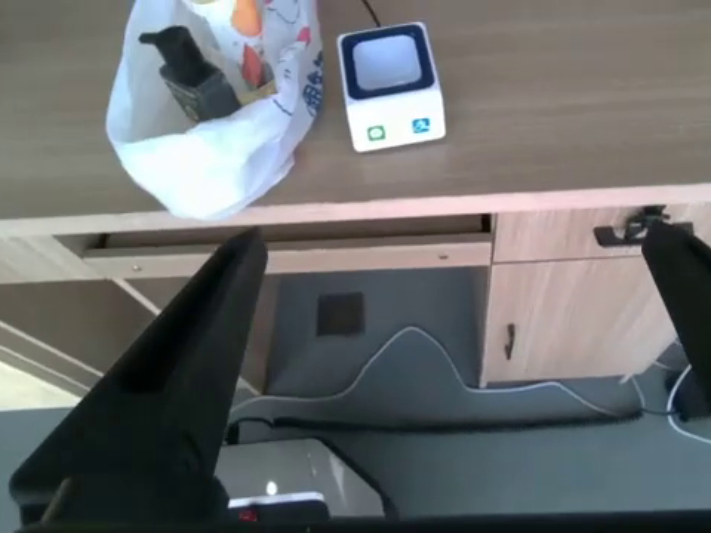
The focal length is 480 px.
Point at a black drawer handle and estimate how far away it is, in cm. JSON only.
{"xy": [605, 230], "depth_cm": 50.1}
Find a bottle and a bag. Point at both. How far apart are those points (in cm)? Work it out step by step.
Bottle: at (203, 94), depth: about 42.0 cm
Bag: at (206, 165), depth: about 40.1 cm
Gap in the image plane: about 6.8 cm
Depth gap = 42.0 - 40.1 = 1.9 cm
Total distance = sqrt(gap in the image plane^2 + depth gap^2) = sqrt(6.8^2 + 1.9^2) = 7.1 cm
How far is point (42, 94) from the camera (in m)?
0.594
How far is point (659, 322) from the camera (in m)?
0.731
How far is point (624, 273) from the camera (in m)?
0.599
